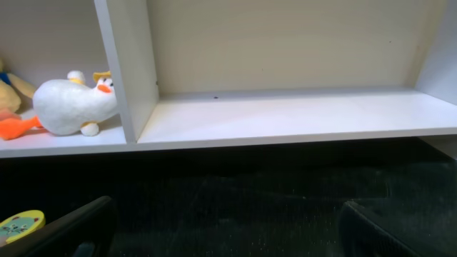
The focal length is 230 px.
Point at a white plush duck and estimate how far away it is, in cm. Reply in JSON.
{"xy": [72, 106], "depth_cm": 30.1}
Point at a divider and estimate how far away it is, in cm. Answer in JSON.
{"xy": [123, 13], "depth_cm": 28.1}
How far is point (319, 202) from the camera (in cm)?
32.8
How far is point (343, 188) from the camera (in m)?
0.353
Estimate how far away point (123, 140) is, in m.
0.309
